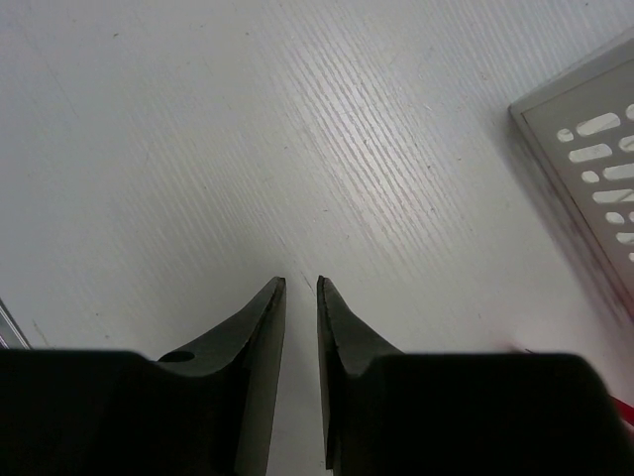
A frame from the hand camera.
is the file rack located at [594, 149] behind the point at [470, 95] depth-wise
no
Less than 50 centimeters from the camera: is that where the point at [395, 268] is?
yes
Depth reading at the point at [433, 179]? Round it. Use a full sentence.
The z-distance from the camera to the point at [433, 179] is 22 centimeters.
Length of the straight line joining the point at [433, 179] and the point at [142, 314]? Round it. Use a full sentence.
The distance from the point at [433, 179] to the point at [142, 314] is 18 centimeters.
